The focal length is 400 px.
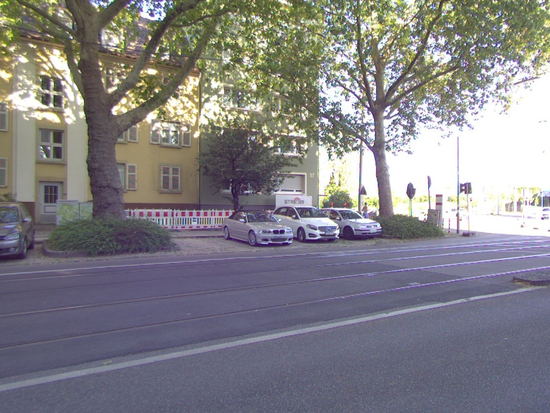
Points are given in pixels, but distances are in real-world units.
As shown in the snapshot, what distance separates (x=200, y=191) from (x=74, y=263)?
18.3m

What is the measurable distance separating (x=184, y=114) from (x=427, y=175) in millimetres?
16375

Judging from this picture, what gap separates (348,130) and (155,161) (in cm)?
1310

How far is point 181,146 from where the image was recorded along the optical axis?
91.3 ft

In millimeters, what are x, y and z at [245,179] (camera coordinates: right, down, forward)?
(-1832, -1651, 25974)

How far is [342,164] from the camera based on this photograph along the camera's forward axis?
63802 mm

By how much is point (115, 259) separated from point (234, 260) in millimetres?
3094

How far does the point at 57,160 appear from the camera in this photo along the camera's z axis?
24.2m

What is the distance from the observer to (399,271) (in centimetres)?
853

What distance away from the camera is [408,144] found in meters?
25.3

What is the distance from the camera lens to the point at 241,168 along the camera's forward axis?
25198 millimetres

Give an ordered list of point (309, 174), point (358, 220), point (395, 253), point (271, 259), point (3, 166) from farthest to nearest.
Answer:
point (309, 174), point (3, 166), point (358, 220), point (395, 253), point (271, 259)

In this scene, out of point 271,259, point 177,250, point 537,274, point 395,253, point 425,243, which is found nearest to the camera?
point 537,274

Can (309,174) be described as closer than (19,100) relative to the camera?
No

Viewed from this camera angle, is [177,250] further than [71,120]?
No

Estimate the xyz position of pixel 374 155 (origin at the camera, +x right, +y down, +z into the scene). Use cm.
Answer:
(563, -279, 2245)

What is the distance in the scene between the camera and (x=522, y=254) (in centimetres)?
1140

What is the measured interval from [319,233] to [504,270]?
366 inches

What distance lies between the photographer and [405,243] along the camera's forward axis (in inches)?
608

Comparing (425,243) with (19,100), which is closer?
(425,243)

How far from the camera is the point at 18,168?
23.2 m

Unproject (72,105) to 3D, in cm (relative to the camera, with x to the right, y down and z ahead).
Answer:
(-1182, -571, 2447)

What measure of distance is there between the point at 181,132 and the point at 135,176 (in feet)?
13.5
